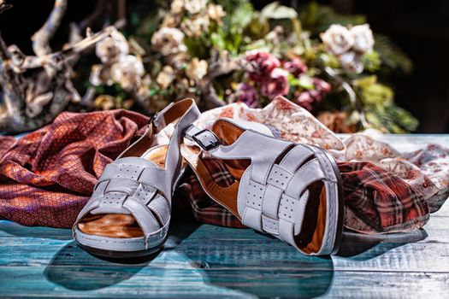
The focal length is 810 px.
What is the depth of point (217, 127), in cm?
92.6
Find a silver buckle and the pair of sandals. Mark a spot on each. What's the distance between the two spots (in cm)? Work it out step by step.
Silver buckle: pixel (210, 142), depth ≈ 86.1 cm
Pair of sandals: pixel (255, 194), depth ≈ 79.3 cm
Gap in the image plane ≈ 6.8 cm
Depth gap = 86.1 - 79.3 = 6.8 cm
Straight-line distance = √(gap in the image plane² + depth gap²) = √(6.8² + 6.8²) = 9.6 cm
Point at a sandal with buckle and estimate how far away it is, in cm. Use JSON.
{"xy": [274, 184], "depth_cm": 78.1}
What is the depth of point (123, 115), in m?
0.980
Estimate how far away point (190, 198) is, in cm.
86.7
